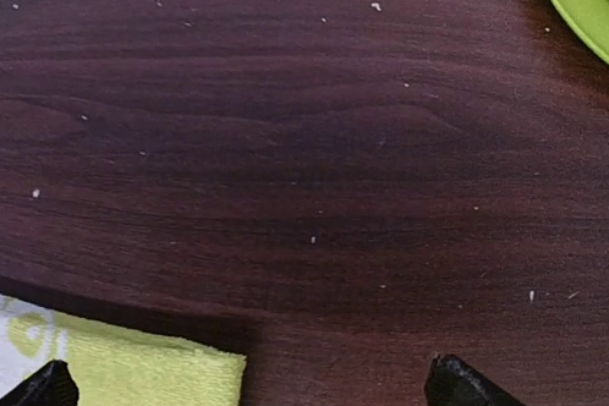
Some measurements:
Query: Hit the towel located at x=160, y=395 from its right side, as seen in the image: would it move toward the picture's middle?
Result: no
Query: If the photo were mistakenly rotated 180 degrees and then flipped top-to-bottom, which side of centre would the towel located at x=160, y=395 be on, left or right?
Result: right
